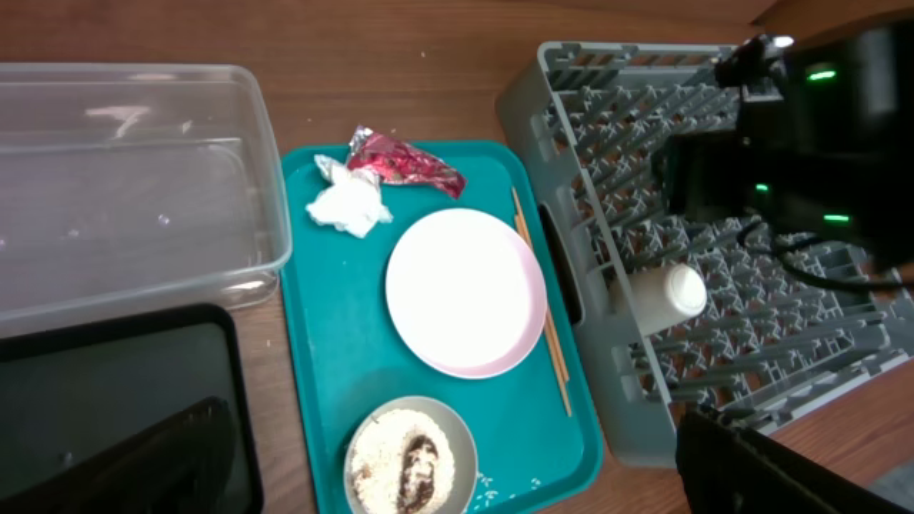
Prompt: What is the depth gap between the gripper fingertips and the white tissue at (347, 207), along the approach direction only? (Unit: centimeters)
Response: 37.4

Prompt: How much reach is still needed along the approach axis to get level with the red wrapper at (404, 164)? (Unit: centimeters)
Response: 43.6

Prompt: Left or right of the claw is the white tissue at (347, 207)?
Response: left

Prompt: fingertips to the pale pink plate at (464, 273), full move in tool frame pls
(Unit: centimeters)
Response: right: 0.7, down: 17.4, forward: 39.2

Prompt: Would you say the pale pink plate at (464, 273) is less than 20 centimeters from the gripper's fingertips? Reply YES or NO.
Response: NO

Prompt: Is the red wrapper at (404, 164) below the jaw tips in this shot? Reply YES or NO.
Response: NO

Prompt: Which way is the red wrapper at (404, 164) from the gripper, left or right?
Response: left

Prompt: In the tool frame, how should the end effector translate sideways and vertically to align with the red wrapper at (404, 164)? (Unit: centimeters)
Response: left: 6.0, down: 6.1

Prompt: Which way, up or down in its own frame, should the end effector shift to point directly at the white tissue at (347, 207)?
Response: down

